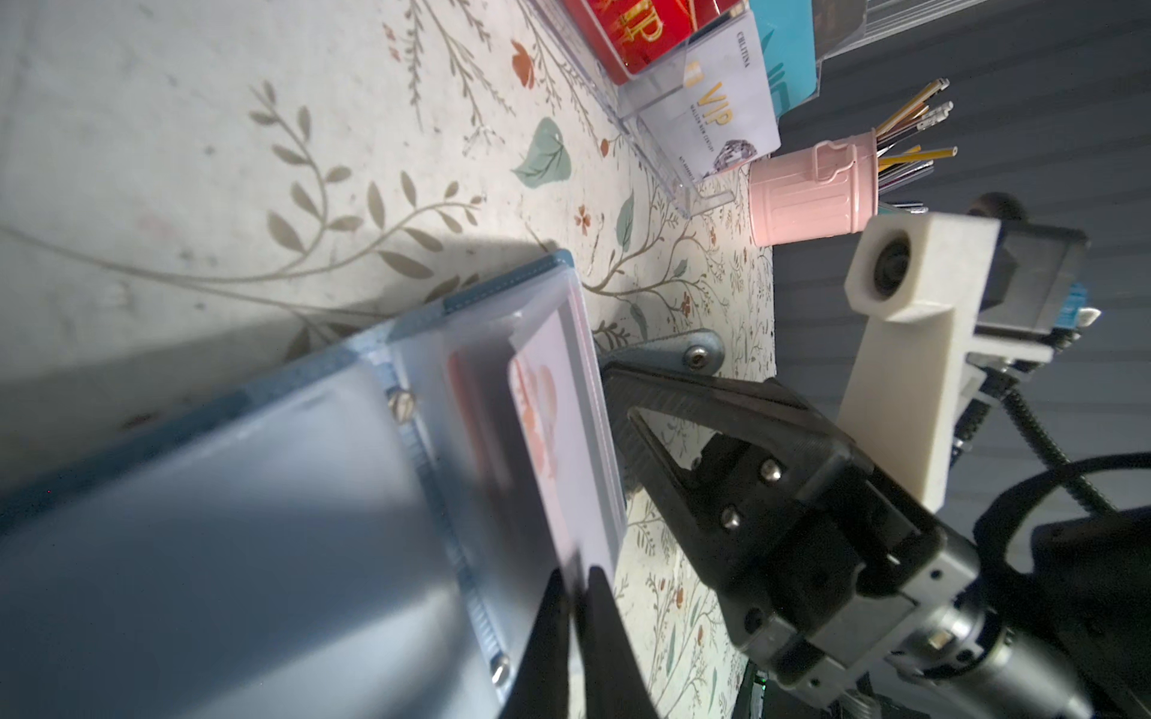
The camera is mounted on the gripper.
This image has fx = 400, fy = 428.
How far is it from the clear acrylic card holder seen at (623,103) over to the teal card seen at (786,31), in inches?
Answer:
Roughly 3.1 inches.
